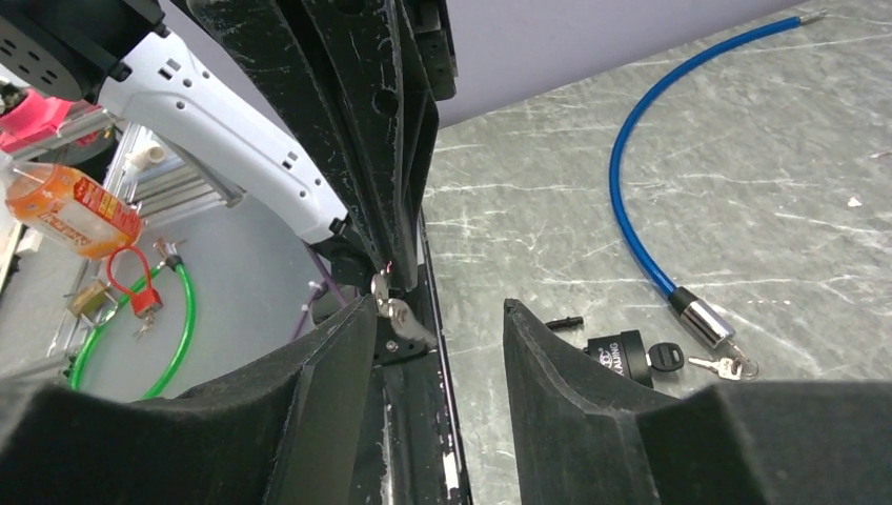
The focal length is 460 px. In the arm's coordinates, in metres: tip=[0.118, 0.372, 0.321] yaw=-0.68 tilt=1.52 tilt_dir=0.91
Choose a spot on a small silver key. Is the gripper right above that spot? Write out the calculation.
Small silver key: at (726, 367)
Spot straight below the gripper: (550, 484)
Error right in the image ≈ 0.163 m
Error up in the image ≈ 0.083 m
Image right, in the arm's axes = (cos(yaw), sin(yaw)) = (cos(-0.68), sin(-0.68)) = (0.778, -0.629)
Image up, in the arm's axes = (-sin(yaw), cos(yaw)) = (0.629, 0.778)
Move = error right × image right + error up × image up = 0.163 × (0.778, -0.629) + 0.083 × (0.629, 0.778) = (0.179, -0.038) m
Goal = tip + move = (0.118, 0.372) + (0.179, -0.038) = (0.297, 0.334) m
Length of the move = √(0.179² + (-0.038)²) = 0.183 m
Lined up (within 0.02 m)? 0.183 ≥ 0.02, so no
